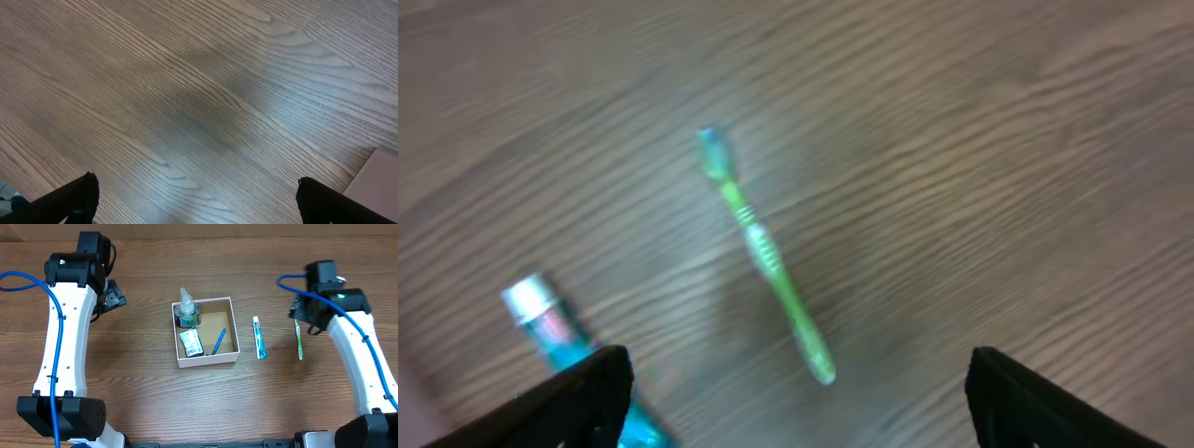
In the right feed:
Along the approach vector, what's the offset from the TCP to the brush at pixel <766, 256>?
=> ~0.155 m
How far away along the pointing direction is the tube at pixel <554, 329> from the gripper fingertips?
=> ~0.117 m
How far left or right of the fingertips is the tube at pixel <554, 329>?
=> Left by 0.142 m
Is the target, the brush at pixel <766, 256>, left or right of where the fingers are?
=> Left
